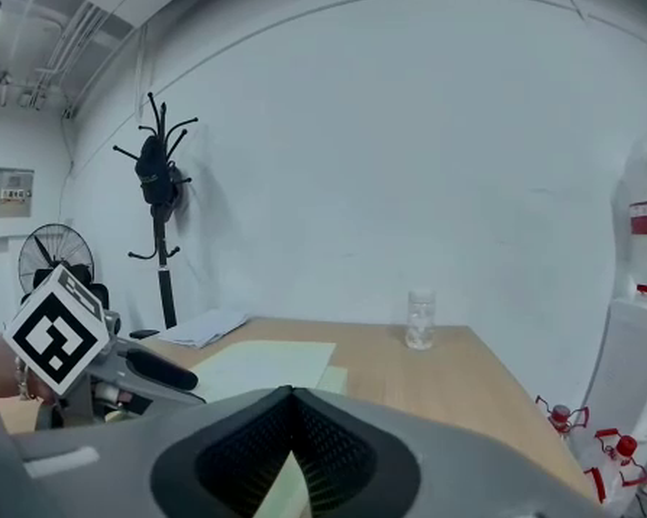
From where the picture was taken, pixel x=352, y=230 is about 71.3 cm away.
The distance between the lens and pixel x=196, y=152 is 90.2 cm.
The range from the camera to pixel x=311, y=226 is 75.3 cm.
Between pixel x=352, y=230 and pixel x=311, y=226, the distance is 14.0 cm.
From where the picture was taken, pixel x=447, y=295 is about 63.0 cm away.
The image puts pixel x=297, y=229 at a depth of 76.9 cm.
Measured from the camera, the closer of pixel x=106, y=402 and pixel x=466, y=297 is pixel x=106, y=402.
